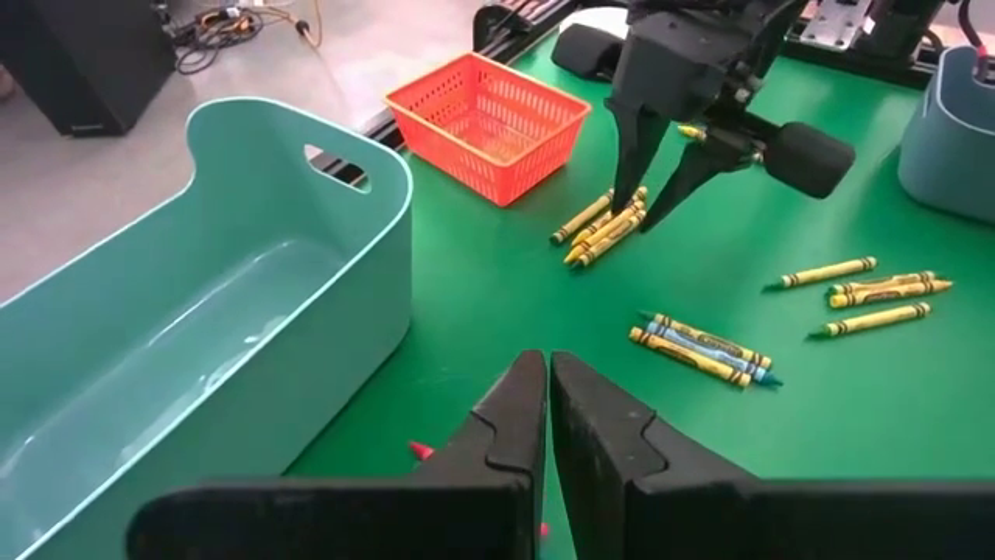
To line the hand up with the orange basket near column 488, row 123, how far left or right, and how far up or down?
A. right 2.5 cm and up 3.5 cm
B. left 2.5 cm and up 3.5 cm
C. left 2.5 cm and down 3.5 cm
D. right 2.5 cm and down 3.5 cm
Answer: B
lateral delta fingertips to the yellow crayon near column 650, row 341
A. left 8.8 cm
B. right 8.8 cm
Answer: B
How far left/right must the TCP travel to sit in line with the teal bin near column 192, row 347?
A. left 22.4 cm
B. right 22.4 cm
Answer: A
For alignment with the blue crayon near column 762, row 378, what lateral step should the arm take?
A. right 15.5 cm
B. left 15.5 cm
Answer: A
Determine the axial distance between the fingertips and the yellow crayon near column 650, row 341.
A. 10.8 cm
B. 20.6 cm
Answer: B
wrist view, fingers at the blue crayon near column 762, row 378, up or down?
A. up
B. down
Answer: B
how far forward must the claw go to be level with the teal bin near column 192, row 347
A. 9.8 cm
B. 4.6 cm
C. 21.1 cm
D. 45.2 cm
Answer: C
Measured only along the gripper's pointing direction, how far away from the fingertips is the orange basket near column 488, row 123?
A. 14.3 cm
B. 43.0 cm
C. 24.8 cm
D. 74.4 cm
Answer: B
